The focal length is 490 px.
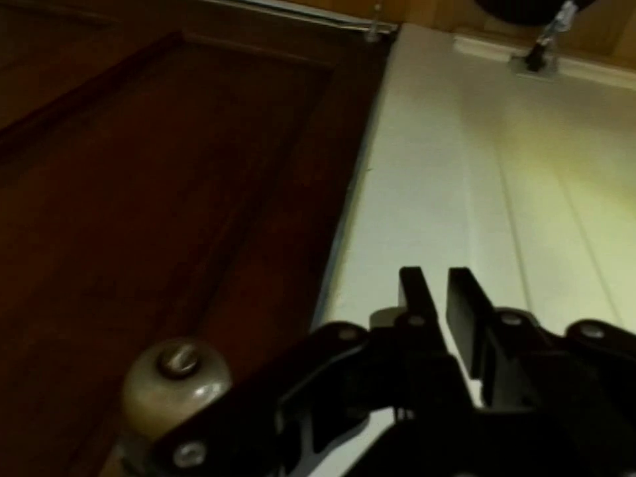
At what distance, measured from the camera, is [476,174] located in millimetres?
536

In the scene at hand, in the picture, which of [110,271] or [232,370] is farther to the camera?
[110,271]

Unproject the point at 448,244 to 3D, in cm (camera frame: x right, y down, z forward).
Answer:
(11.6, 0.6, 42.7)

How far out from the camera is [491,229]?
453 mm

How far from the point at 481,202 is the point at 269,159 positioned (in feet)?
0.862

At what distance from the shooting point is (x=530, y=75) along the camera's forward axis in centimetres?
83.4

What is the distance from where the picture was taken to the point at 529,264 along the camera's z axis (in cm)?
41.5

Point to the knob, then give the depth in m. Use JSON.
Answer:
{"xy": [174, 391], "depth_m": 0.241}

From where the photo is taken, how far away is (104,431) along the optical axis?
0.312 metres

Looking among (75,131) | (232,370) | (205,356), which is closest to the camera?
(205,356)

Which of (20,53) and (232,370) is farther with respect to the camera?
(20,53)

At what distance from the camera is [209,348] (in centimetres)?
26.2

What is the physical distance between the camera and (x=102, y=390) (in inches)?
13.18

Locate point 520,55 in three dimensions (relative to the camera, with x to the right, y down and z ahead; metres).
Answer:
(0.375, -0.340, 0.882)

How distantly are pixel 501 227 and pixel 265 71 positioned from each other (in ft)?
1.833

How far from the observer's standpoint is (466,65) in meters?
0.869

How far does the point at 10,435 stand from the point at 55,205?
0.246m

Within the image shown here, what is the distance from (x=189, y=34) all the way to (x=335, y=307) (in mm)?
760
